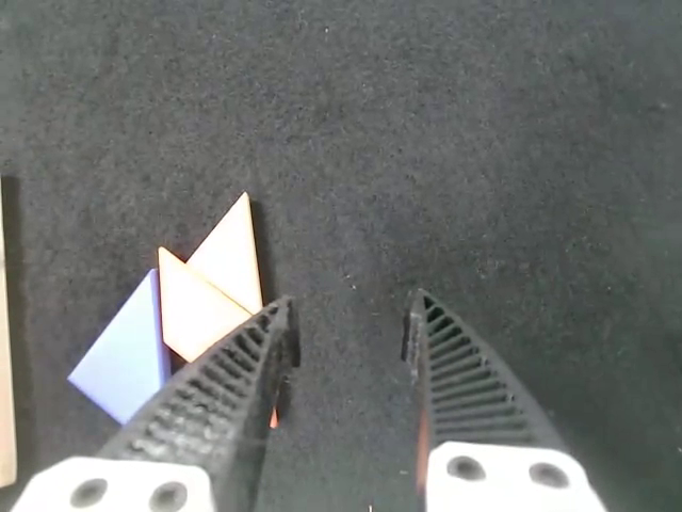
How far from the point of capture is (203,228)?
18.7cm

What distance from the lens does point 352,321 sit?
17.5 centimetres

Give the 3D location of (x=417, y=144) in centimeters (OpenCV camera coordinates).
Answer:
(3.2, -4.1, 19.0)

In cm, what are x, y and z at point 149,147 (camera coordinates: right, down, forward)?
(-7.5, -4.1, 19.8)

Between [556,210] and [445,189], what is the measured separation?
4.1cm

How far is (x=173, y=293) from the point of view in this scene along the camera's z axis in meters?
0.17

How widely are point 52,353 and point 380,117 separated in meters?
0.15

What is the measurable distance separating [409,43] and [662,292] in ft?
0.44

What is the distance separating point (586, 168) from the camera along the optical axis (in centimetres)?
18.4

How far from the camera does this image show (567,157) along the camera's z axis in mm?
185

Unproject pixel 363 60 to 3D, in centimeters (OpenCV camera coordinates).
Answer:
(1.2, -7.8, 20.1)

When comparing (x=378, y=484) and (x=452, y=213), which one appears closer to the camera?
(x=378, y=484)

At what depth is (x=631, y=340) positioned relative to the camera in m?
0.17

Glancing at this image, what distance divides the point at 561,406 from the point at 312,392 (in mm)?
84

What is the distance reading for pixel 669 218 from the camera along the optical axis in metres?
0.18

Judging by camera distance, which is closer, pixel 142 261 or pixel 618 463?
pixel 618 463

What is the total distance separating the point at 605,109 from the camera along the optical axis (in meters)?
0.19

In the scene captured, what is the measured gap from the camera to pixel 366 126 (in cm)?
19.4

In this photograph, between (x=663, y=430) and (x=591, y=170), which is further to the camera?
(x=591, y=170)

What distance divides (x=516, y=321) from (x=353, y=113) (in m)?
0.10

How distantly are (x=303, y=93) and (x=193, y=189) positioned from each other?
59 millimetres
